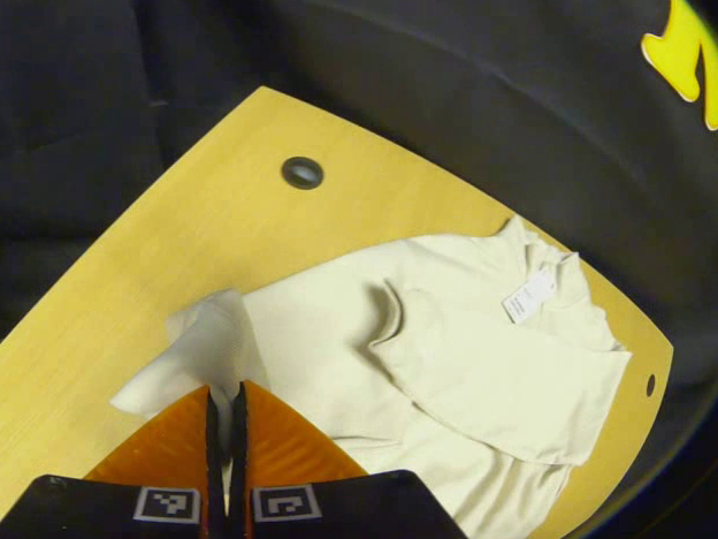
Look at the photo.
nearer the camera, pixel (205, 180) or pixel (206, 409) - Pixel (206, 409).
pixel (491, 6) distance to camera - 296 mm.
d(pixel (438, 205), pixel (491, 6)) - 300 mm.
est. distance pixel (213, 490) to pixel (205, 180) - 408 mm.
direct distance pixel (8, 84)–pixel (206, 409) - 684 mm.
farther object (pixel (213, 490) | pixel (438, 205)) - Pixel (438, 205).
